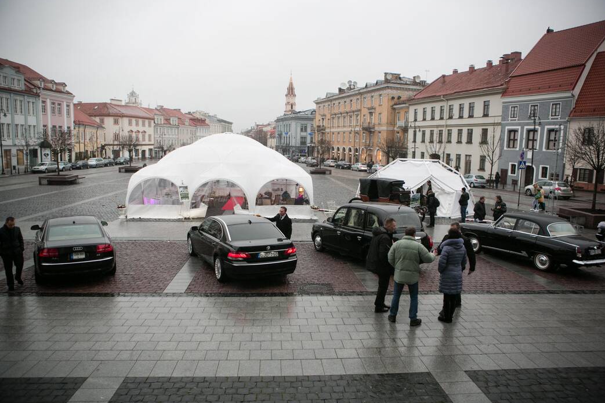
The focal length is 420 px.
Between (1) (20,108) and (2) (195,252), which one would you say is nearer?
(2) (195,252)

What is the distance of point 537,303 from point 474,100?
4460 cm

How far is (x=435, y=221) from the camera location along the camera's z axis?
20804 millimetres

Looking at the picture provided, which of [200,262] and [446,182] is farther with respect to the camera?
[446,182]

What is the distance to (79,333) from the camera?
284 inches

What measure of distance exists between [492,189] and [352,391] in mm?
37469

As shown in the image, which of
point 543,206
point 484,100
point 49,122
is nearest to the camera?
point 543,206

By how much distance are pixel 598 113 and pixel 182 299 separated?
3875cm

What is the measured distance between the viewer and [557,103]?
38.7m

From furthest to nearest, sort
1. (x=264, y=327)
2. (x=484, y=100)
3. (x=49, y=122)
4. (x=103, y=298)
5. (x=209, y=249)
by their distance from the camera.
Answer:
(x=49, y=122) > (x=484, y=100) > (x=209, y=249) > (x=103, y=298) > (x=264, y=327)

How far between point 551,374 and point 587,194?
35.6m

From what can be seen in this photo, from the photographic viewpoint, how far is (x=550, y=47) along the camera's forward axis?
4239cm

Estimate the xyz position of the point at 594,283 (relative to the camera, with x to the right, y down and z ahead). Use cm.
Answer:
(749, 210, 1078)

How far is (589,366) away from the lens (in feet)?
20.8

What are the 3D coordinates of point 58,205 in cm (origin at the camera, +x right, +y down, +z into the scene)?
(-1311, 22, 2272)

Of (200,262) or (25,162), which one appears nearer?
(200,262)

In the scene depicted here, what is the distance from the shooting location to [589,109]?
3586cm

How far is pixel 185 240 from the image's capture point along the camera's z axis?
15186 millimetres

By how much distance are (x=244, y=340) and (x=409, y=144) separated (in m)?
59.3

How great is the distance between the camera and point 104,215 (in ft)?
66.3

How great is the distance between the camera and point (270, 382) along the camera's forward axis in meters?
5.78

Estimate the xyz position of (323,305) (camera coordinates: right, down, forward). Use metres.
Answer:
(0.43, 2.17, 8.75)

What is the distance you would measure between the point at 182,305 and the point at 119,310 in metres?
1.18
